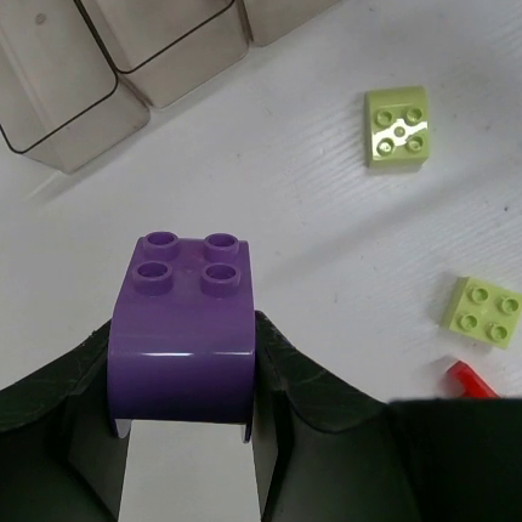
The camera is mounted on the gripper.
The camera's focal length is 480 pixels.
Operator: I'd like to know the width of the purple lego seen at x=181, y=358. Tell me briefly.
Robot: The physical width of the purple lego seen at x=181, y=358 comes out to 3.2 cm.
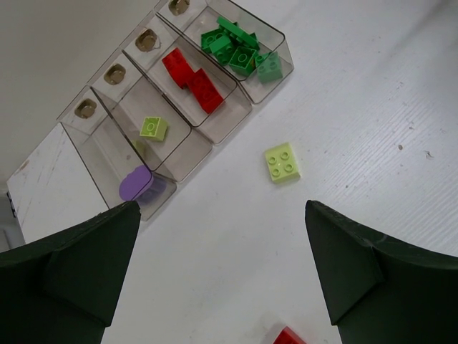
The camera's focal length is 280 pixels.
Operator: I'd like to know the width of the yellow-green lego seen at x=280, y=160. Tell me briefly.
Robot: The physical width of the yellow-green lego seen at x=280, y=160 comes out to 3.3 cm.
